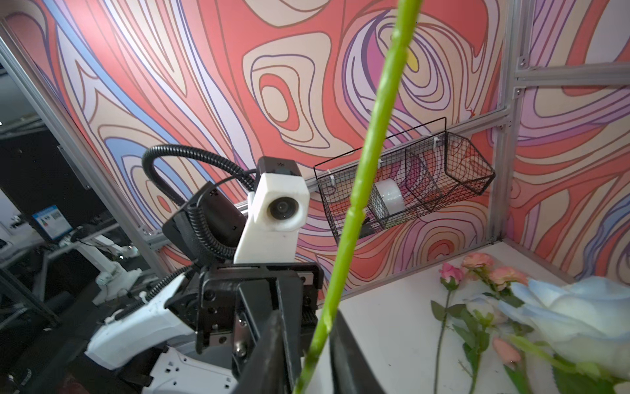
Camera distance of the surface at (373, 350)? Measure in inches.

approximately 21.7 inches

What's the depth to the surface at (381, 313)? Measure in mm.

approximately 622 millimeters

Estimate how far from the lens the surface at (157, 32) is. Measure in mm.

approximately 440 millimeters

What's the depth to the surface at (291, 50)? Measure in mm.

approximately 482 millimeters

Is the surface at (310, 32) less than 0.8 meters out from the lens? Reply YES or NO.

YES

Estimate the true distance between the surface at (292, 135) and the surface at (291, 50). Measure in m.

approximately 0.172 meters

